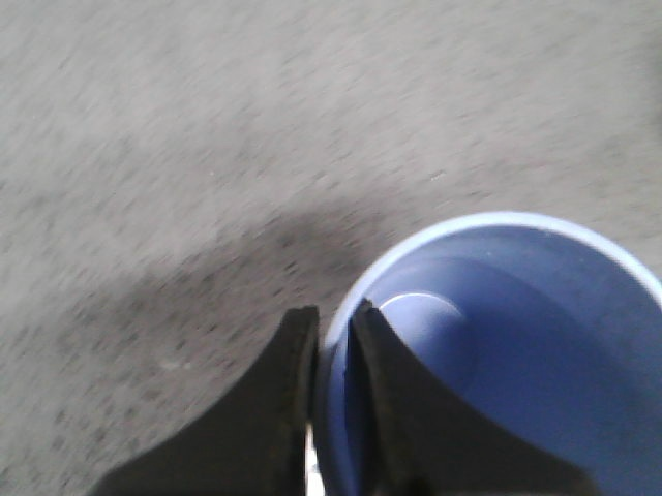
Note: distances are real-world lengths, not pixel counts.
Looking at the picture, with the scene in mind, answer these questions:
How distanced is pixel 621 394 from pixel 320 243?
14.4cm

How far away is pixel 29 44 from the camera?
0.235m

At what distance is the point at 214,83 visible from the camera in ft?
0.821

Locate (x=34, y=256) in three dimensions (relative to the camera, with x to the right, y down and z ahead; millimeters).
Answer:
(-125, 13, 216)

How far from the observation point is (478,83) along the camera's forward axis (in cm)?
28.4

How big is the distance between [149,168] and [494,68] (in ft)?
0.638

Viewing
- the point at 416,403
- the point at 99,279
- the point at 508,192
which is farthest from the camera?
the point at 508,192

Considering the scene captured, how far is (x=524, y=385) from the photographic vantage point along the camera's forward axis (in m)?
0.159

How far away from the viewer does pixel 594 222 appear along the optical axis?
0.280 m

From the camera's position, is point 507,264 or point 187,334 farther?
point 187,334

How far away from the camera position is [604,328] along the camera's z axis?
0.131 m

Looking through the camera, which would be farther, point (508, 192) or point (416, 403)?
point (508, 192)

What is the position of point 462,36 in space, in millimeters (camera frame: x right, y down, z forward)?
(74, -106, 288)

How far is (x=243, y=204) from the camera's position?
0.240m

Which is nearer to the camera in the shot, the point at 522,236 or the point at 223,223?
the point at 522,236

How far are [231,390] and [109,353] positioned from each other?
154 mm

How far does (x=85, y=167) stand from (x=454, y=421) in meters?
0.209

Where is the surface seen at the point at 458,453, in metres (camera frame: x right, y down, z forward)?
(0.016, 0.029, 0.064)

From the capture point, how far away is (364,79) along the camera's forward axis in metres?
0.269

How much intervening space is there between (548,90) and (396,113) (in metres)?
0.095

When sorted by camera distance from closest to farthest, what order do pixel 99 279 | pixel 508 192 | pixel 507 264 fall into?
1. pixel 507 264
2. pixel 99 279
3. pixel 508 192

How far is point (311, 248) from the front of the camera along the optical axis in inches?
9.54

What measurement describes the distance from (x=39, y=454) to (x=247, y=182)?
0.458 ft
